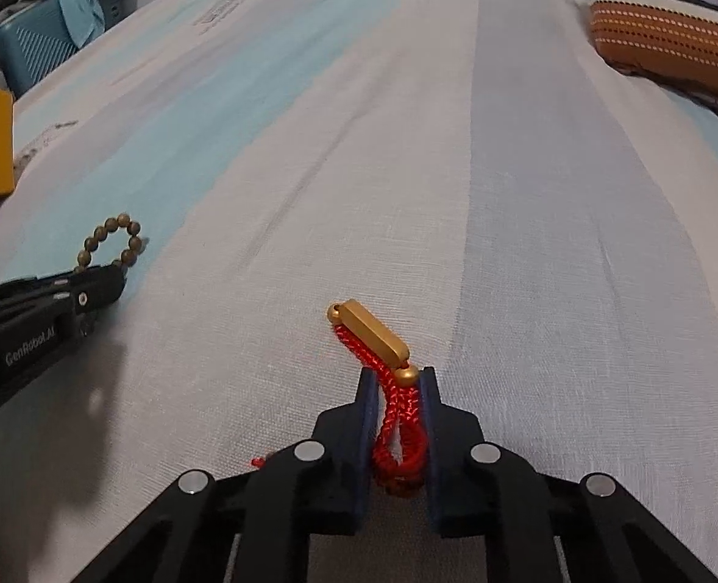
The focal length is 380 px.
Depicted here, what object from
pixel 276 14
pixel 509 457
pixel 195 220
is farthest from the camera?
pixel 276 14

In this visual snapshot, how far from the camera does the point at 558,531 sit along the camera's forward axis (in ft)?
0.191

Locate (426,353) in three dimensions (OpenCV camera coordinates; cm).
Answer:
(2.3, 2.2, 12.9)

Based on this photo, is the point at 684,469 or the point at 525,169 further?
the point at 525,169

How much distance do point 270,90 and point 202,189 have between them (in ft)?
0.496

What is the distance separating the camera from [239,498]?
69 mm

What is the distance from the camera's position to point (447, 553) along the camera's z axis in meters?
0.087

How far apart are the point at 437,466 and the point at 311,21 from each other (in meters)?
0.603

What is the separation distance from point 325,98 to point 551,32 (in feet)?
1.447

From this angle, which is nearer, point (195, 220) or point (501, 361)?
point (501, 361)

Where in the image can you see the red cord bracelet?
(401, 428)

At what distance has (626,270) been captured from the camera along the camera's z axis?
14.7 cm

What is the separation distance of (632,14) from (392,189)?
503mm

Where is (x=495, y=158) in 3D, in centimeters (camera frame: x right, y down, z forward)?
(8.3, -8.3, 21.0)

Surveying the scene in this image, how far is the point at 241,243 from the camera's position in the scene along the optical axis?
0.561 feet

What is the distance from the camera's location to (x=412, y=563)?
8.6 centimetres

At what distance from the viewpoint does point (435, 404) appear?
0.320 ft

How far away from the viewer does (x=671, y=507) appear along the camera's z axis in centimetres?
8.0
